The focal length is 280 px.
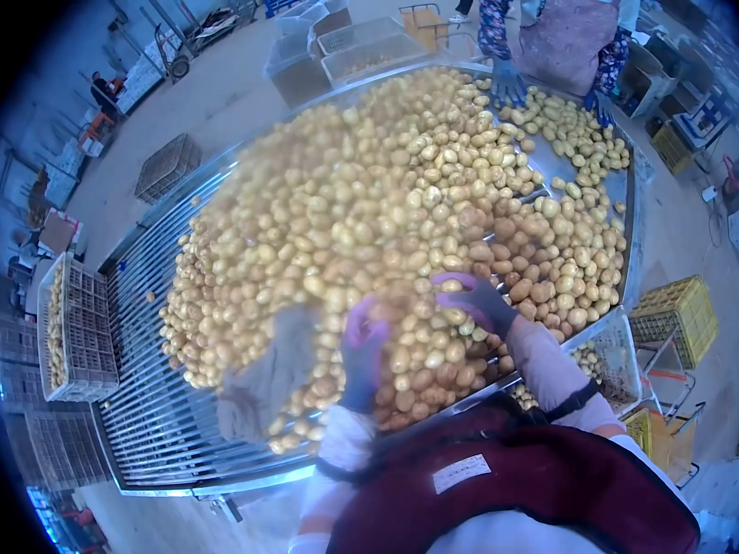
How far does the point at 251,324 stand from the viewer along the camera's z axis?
2.067 feet

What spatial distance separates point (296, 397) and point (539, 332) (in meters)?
0.51

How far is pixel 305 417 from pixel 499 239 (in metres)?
0.59

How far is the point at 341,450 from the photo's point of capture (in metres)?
0.36

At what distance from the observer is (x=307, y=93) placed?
1.27 m

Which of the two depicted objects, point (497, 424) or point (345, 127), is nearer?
point (497, 424)

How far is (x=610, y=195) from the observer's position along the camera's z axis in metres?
0.57

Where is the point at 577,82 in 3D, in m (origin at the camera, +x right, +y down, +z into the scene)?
(0.679, -0.678, 0.592)

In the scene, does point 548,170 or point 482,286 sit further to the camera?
point 548,170

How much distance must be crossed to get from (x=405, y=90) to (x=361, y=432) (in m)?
0.81

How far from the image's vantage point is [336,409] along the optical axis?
1.247ft

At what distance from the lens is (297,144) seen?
657 millimetres

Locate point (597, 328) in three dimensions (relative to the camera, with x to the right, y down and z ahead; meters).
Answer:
(0.488, 0.110, 0.458)

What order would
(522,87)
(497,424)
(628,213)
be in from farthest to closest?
(522,87), (628,213), (497,424)

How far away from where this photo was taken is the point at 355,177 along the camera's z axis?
644 mm

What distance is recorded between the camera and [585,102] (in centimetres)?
62.4

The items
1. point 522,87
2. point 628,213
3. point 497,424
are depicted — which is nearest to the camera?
point 497,424

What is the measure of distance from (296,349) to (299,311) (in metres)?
0.08

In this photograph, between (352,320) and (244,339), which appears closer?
(352,320)

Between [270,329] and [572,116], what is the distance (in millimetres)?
1091

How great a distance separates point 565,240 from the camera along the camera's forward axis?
1.777 feet

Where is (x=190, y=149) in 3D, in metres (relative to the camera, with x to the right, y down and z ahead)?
(-1.163, -0.809, 1.417)

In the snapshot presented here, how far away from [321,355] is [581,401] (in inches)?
19.28
